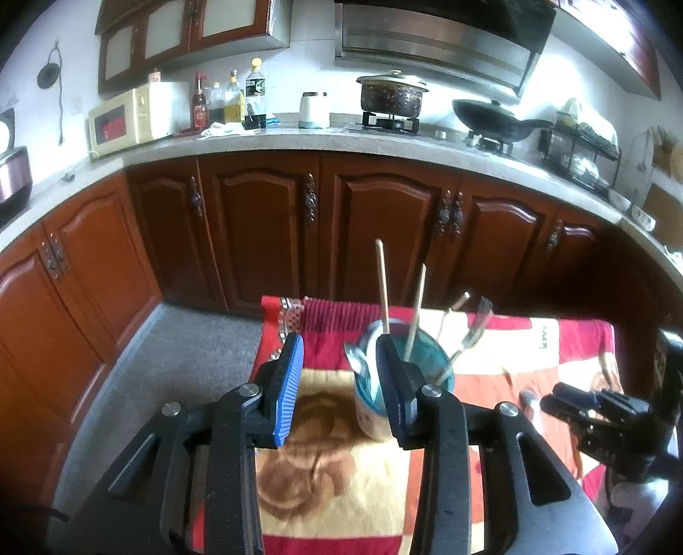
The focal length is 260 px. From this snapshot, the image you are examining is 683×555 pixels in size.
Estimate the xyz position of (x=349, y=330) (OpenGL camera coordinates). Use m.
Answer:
(0.020, -0.085, -0.436)

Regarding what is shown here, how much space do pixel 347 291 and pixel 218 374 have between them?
60.8 cm

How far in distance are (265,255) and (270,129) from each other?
43.3 centimetres

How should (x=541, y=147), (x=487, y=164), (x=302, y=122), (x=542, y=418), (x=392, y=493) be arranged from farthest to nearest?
1. (x=541, y=147)
2. (x=302, y=122)
3. (x=487, y=164)
4. (x=542, y=418)
5. (x=392, y=493)

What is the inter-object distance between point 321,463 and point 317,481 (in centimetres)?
2.6

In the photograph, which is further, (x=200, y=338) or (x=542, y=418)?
(x=200, y=338)

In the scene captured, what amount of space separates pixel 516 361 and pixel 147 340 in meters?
1.376

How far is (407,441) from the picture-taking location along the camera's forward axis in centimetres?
6.8

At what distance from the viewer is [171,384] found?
0.842m

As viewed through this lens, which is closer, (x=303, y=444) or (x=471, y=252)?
(x=303, y=444)

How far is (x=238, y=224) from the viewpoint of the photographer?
2.724ft

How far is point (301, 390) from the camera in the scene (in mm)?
377

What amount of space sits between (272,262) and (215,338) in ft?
1.543

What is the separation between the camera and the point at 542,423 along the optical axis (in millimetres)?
297

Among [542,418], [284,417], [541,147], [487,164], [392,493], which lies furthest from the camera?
[541,147]

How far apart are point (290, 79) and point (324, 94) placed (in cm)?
44.7

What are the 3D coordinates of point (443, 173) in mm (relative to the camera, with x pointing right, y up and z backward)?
(295, 294, -650)

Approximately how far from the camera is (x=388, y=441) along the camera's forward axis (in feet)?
1.019

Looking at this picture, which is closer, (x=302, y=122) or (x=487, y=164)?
(x=487, y=164)

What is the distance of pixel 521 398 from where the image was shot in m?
0.348

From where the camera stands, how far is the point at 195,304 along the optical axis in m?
1.106

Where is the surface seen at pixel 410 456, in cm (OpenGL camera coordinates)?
(9.9, -24.2, -29.1)

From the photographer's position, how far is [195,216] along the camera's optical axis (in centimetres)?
81.7
